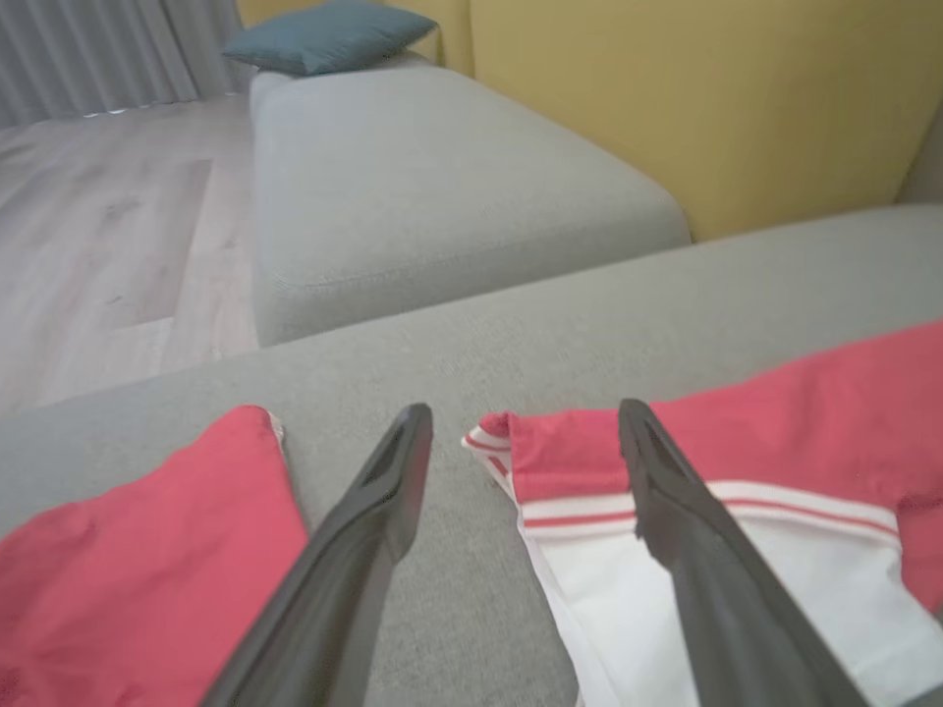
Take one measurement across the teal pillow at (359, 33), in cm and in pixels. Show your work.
Physical size ≈ 64.0 cm
Opposite edges: (224, 49), (437, 25)
Apparent size = √((437 - 224)² + (49 - 25)²) = 214 px
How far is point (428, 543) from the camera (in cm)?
22.4
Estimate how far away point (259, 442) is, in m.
0.253
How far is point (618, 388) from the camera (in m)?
0.297
